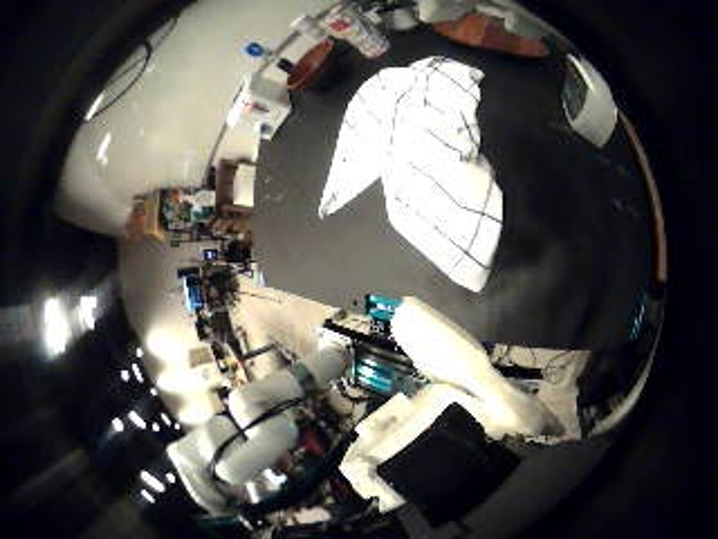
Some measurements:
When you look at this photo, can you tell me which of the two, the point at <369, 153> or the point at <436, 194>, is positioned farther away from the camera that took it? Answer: the point at <369, 153>
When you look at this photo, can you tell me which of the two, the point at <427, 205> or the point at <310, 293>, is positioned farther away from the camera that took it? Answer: the point at <310, 293>
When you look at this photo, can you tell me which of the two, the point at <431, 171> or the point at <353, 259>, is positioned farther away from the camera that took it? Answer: the point at <353, 259>
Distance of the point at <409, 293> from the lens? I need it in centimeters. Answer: ~26.7 cm
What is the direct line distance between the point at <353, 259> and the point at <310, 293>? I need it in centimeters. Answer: ~16.5 cm
